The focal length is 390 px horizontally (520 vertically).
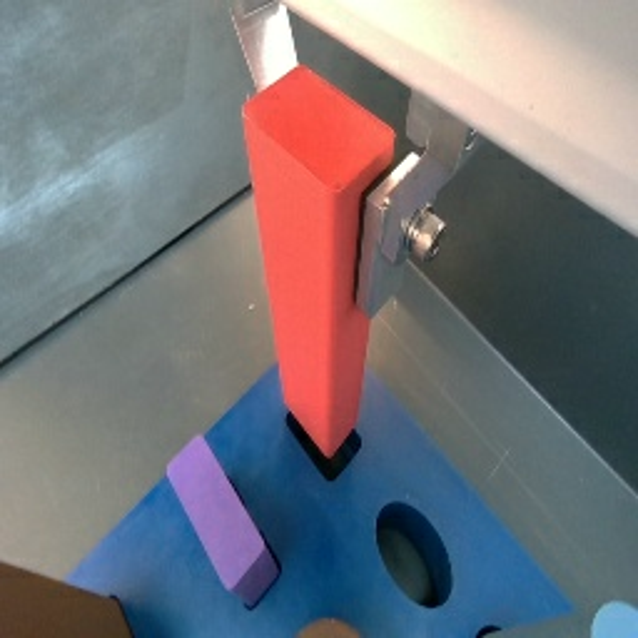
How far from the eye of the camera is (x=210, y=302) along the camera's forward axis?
34.8 centimetres

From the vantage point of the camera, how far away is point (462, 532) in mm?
212

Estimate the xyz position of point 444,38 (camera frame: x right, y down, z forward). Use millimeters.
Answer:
(24, -38, 69)

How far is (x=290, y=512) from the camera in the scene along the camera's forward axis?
0.220m

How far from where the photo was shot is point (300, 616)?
19.7 centimetres

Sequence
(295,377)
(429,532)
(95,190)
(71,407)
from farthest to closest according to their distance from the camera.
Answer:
(95,190) → (71,407) → (429,532) → (295,377)

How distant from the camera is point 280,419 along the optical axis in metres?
0.244

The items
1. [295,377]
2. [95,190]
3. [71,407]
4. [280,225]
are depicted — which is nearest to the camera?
[280,225]

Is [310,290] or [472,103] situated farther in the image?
[310,290]

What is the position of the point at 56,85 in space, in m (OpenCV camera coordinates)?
(-0.221, -0.151, 0.333)

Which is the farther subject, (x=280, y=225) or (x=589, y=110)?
(x=280, y=225)

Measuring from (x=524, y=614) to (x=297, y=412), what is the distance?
138mm

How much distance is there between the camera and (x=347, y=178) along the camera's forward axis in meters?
0.100

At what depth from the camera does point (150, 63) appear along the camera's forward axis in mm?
363

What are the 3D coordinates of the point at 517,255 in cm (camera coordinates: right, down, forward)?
(14.7, -3.4, 27.6)

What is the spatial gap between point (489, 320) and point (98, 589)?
0.299m

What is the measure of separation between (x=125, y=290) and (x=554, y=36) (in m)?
0.365

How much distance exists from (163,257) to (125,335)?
0.225ft

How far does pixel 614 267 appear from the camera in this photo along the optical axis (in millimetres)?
232

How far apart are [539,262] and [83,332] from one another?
367 millimetres

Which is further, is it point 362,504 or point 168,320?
point 168,320

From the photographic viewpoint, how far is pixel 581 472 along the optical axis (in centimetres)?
27.2

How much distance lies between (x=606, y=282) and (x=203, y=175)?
13.33 inches
